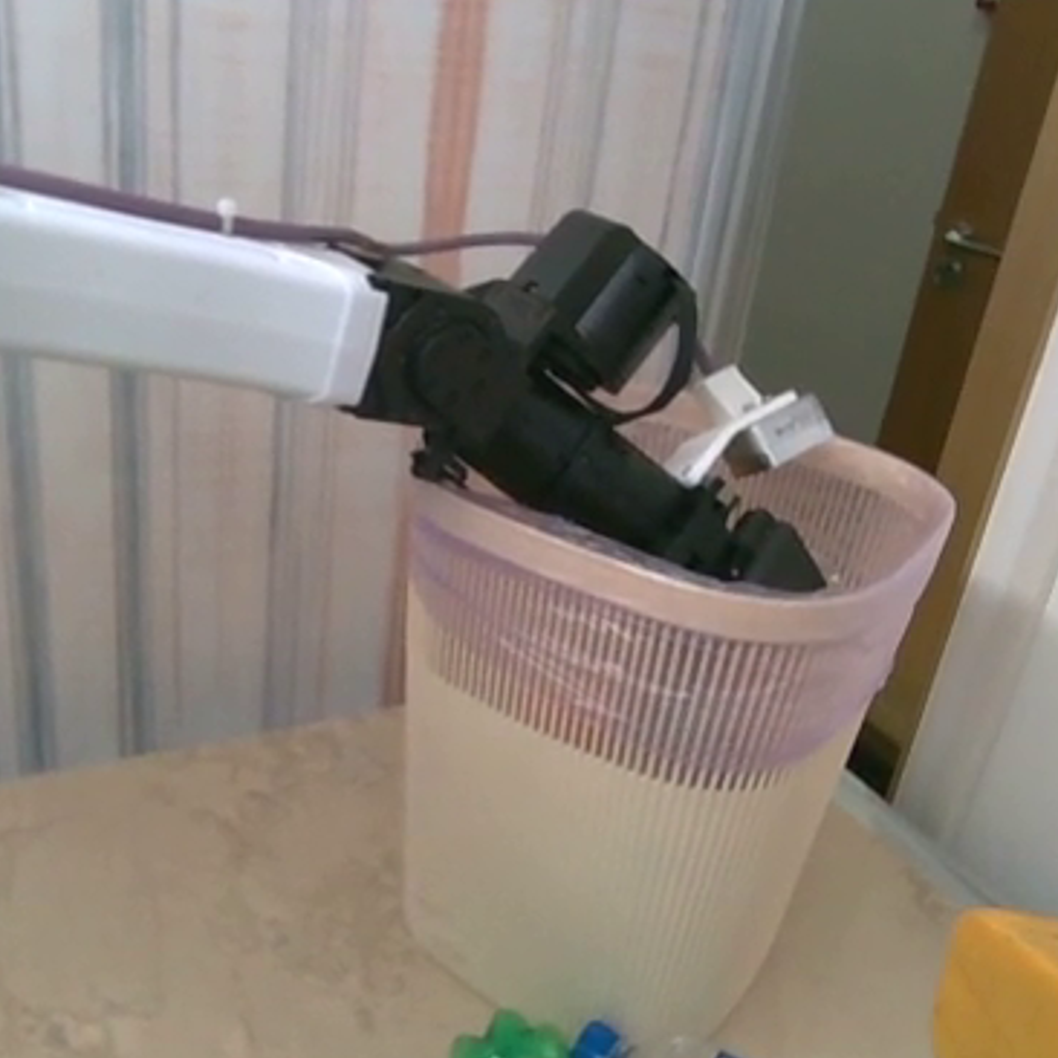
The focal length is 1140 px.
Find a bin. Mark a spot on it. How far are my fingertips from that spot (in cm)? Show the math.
Where the fingertips would meet: at (449, 961), depth ≈ 9.4 cm
Bin: at (666, 732), depth ≈ 50.8 cm
Forward = object depth − fingertip depth = 50.8 − 9.4 = 41.4 cm
Right of the fingertips ≈ 10.0 cm
Down from the fingertips ≈ 4.7 cm
Straight-line distance = √(forward² + right² + down²) = √(41.4² + 10.0² + 4.7²) = 42.8 cm
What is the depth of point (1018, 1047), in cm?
8.2
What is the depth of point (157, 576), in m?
0.840
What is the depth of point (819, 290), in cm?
239.4
